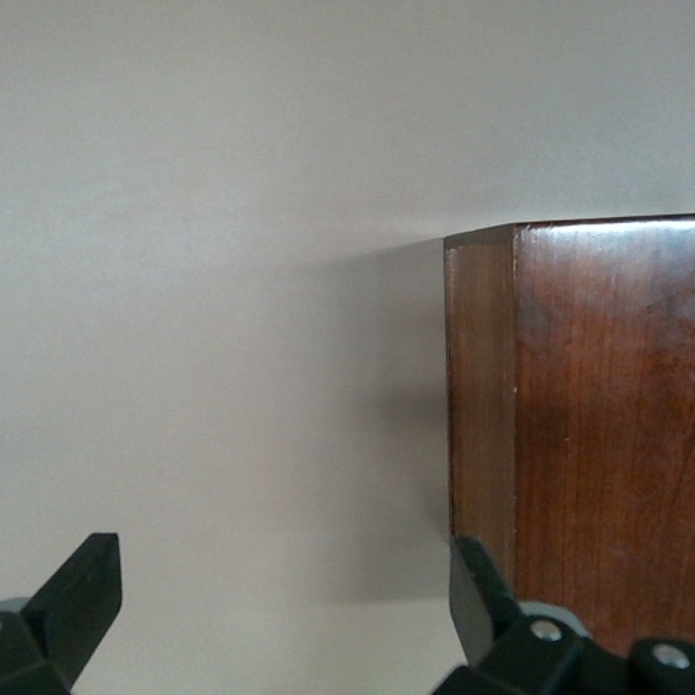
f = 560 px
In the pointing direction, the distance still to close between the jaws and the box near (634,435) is 9 inches.
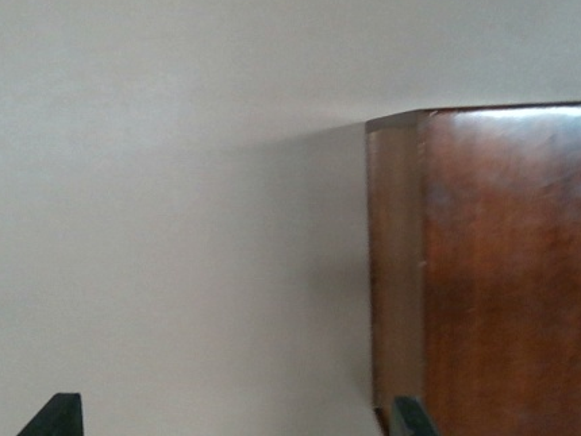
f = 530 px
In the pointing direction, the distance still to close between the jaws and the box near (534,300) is 9 inches.
